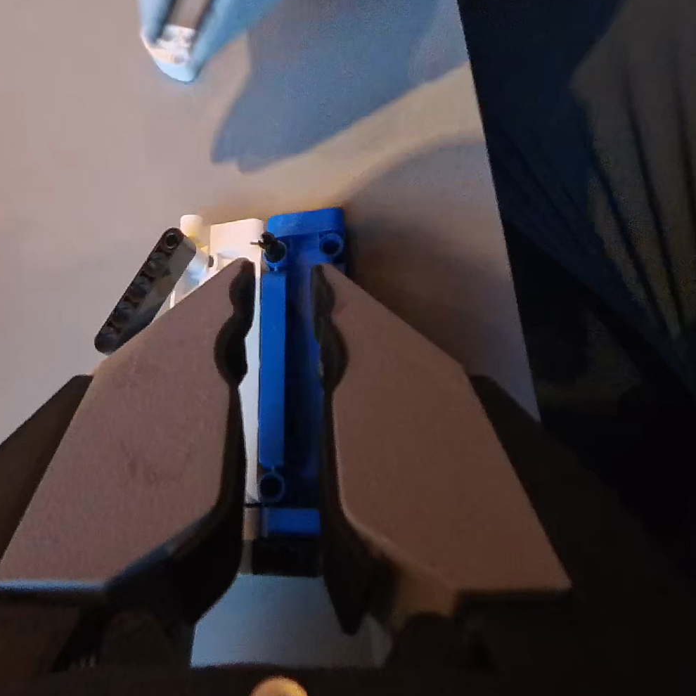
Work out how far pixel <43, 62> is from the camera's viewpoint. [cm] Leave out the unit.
19.9
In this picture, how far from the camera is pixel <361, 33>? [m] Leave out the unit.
0.184
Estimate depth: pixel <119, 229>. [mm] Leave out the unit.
177
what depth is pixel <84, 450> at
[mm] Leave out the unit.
78
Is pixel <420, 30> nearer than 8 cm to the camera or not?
nope
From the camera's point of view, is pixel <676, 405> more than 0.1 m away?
yep
